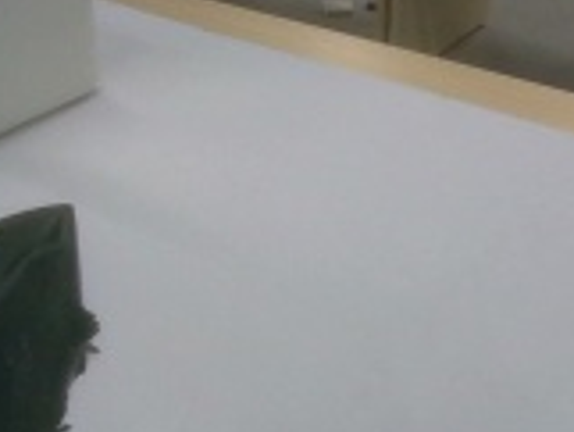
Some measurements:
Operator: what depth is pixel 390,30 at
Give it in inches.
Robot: Approx. 78.9 inches.
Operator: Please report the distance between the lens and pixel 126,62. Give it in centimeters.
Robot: Approx. 53.3 centimeters.
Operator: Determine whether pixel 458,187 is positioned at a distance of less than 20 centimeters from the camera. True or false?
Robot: False.
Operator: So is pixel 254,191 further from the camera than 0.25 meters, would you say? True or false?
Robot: True.
